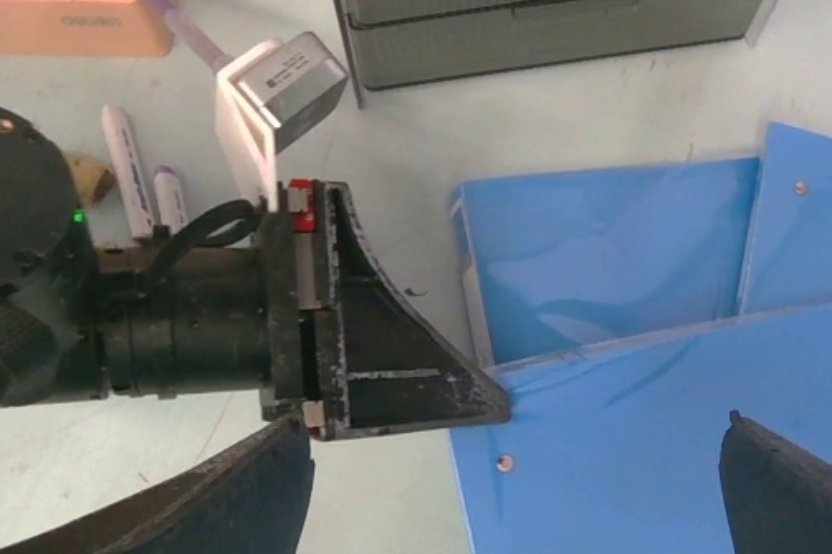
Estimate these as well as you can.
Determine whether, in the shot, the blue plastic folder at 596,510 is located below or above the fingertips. Below
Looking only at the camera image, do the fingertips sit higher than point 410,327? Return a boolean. False
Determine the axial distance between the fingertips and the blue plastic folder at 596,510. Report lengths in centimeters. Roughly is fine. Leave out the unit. 6
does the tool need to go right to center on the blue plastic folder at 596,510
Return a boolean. True
